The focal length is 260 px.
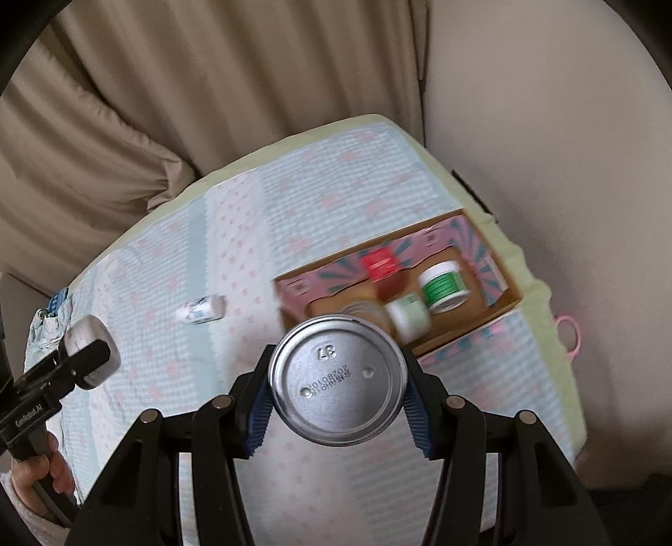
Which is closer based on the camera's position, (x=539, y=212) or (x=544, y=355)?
(x=544, y=355)

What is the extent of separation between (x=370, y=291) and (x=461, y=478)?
1.281 ft

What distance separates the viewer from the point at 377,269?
338 mm

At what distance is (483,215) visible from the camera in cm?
46.6

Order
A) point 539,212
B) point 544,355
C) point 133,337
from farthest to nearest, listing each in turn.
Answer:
1. point 133,337
2. point 539,212
3. point 544,355

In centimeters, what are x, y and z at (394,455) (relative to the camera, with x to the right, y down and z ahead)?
(8.6, 24.7, 31.1)

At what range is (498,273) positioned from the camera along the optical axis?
0.310 m

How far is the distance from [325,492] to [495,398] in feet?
0.980

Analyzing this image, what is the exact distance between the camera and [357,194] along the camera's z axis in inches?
20.80

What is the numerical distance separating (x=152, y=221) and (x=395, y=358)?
35.98 inches

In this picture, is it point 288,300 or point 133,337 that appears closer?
point 288,300

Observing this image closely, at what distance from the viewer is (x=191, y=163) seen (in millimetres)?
719

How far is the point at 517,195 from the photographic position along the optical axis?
0.474 metres

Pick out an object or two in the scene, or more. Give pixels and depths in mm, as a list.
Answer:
- red box (381,262): 341 mm
- small pale jar (408,314): 342 mm
- metal can (336,380): 92 mm
- green-labelled white jar (444,287): 342 mm

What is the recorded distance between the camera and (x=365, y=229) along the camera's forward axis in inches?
19.11

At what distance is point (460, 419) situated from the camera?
63 mm

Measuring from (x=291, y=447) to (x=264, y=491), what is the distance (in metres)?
0.104

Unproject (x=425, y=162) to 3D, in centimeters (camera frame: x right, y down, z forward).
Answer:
(20.7, -28.7, 52.0)
